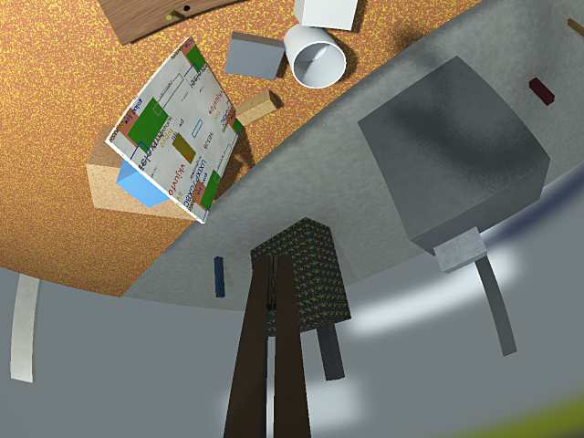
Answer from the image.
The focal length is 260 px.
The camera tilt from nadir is 60 deg.
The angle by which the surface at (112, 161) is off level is 90 deg.
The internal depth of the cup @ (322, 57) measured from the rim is 68mm.
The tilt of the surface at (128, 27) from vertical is 90 deg.
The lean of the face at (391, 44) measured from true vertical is 90 deg.
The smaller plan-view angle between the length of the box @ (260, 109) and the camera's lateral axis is 25 deg.
